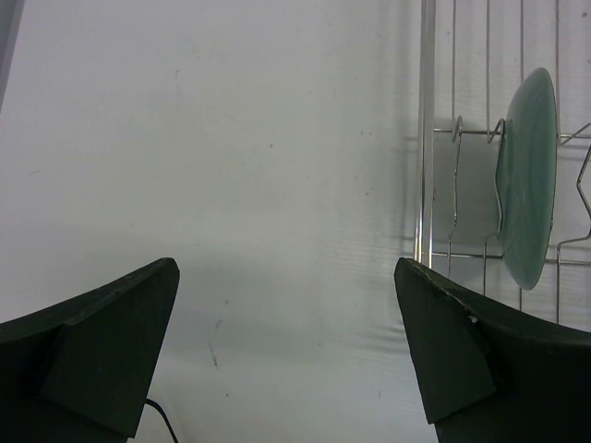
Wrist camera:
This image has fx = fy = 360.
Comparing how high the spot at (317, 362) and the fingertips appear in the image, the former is lower.
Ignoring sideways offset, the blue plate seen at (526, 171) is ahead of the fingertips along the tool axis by 6 cm.
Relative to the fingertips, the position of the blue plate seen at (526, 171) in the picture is higher.
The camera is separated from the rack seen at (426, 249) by 32 cm.
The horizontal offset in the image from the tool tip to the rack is 12 cm to the right.
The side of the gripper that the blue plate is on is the right.
